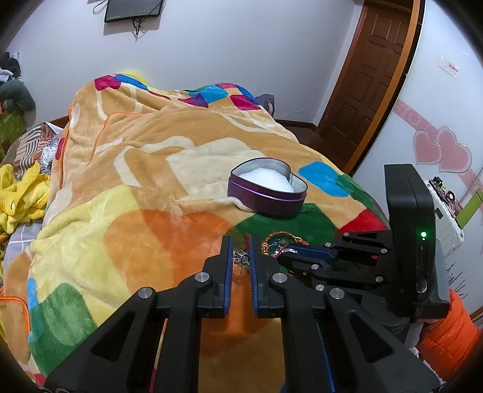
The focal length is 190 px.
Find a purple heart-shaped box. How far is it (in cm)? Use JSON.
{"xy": [264, 199], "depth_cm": 21.5}
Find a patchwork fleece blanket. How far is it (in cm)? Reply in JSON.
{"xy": [139, 209], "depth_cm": 16.1}
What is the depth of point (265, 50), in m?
1.214
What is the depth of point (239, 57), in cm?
120.1
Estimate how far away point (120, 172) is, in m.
0.215
